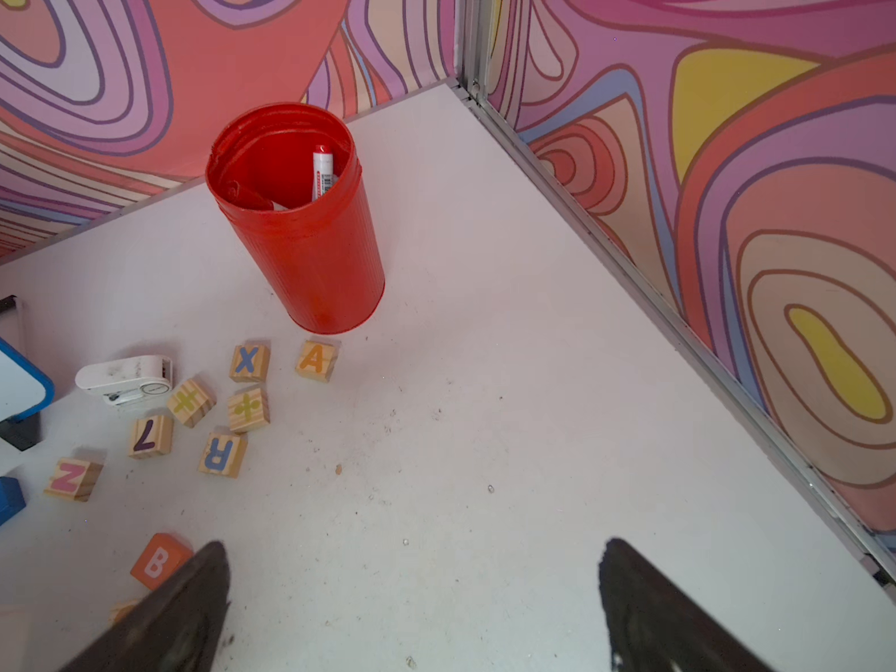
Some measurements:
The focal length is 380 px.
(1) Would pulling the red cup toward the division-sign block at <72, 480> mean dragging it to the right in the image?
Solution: no
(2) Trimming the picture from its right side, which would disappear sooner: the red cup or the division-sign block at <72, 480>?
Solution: the red cup
